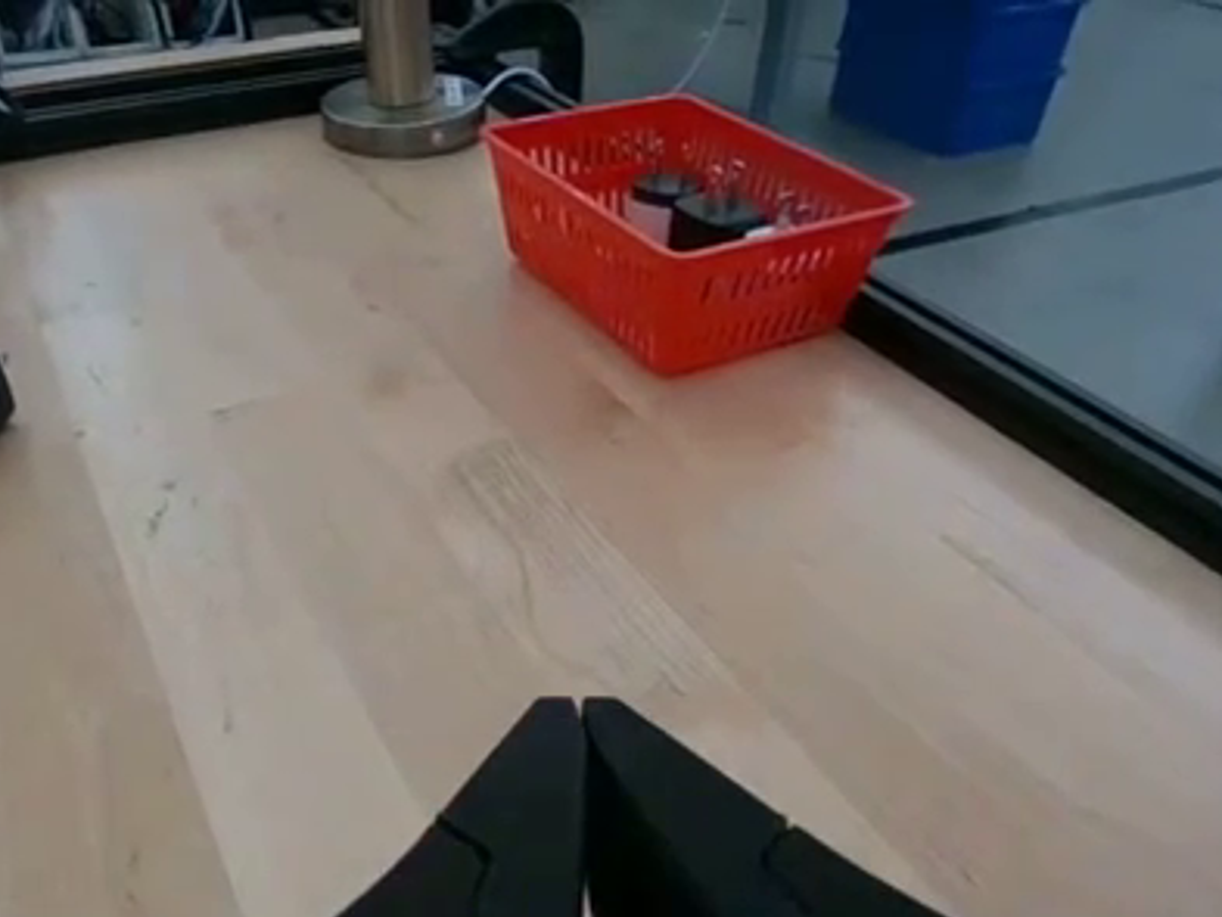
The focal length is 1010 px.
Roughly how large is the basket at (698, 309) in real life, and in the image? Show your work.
Real size ~ 16.3 cm
Edge pixels: (488, 145), (842, 313)
Apparent size = sqrt((842 - 488)**2 + (313 - 145)**2) = 392 px
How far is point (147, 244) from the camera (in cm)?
48.3
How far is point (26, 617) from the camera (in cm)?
29.2
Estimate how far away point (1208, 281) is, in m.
2.271
